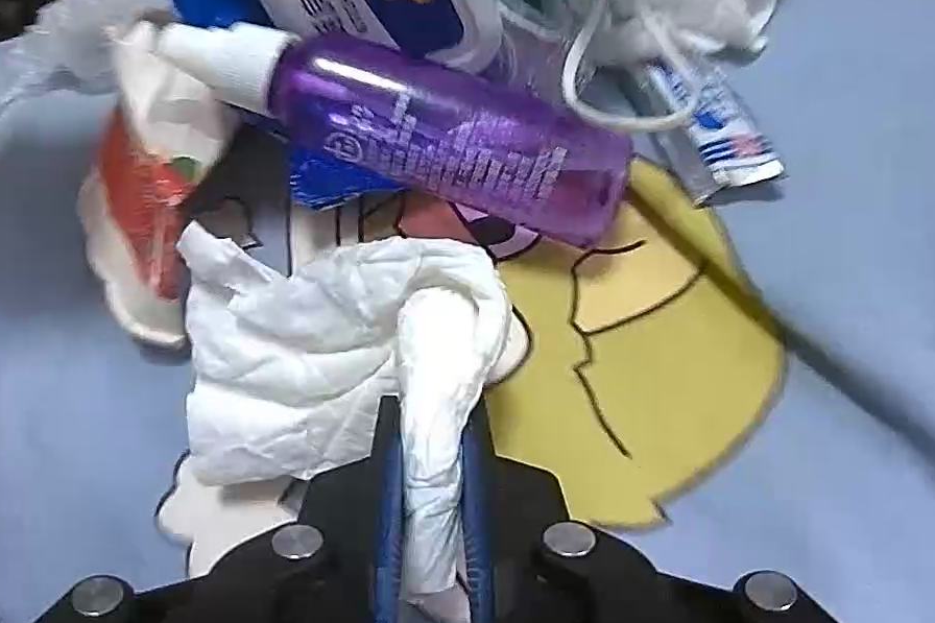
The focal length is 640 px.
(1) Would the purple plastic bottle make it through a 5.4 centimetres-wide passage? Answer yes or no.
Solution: Yes
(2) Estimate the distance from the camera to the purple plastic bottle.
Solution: About 14.4 centimetres
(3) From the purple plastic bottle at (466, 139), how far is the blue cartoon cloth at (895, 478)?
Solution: About 12.8 centimetres
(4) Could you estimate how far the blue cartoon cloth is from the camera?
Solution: About 11.2 centimetres
